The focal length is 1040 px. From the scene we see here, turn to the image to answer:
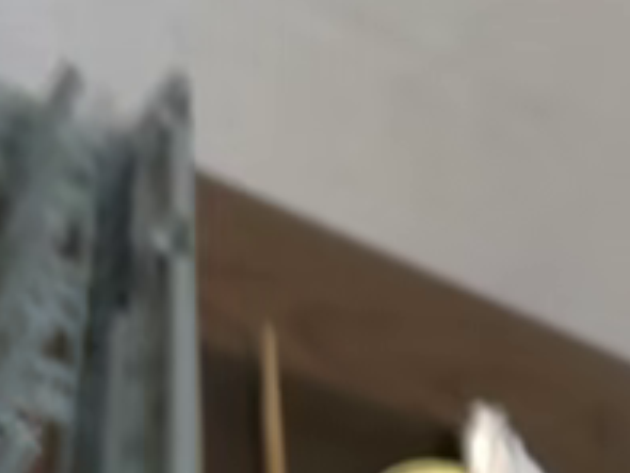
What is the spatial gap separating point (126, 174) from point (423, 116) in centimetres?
20.7

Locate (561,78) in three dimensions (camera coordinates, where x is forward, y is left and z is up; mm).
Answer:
(640, -145, 94)

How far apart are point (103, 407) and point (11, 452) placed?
4.4cm

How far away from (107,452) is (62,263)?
0.446ft

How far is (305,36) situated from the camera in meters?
0.60

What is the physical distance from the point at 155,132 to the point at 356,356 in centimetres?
18.9

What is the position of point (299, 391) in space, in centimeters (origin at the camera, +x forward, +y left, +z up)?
(55.1, 1.0, -8.2)

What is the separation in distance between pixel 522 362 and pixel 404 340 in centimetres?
10.8

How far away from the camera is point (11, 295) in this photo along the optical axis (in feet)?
1.40

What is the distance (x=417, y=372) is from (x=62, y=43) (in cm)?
28.7

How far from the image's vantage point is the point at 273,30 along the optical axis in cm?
59.4

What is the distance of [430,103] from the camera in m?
0.64

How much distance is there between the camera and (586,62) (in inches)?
25.05

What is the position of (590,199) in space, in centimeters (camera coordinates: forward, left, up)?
(70.4, -17.8, 2.4)

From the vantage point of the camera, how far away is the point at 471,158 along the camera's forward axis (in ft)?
2.20

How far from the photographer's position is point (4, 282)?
0.43 m

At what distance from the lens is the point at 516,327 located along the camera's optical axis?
749 millimetres

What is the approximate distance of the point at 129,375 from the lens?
0.41 m
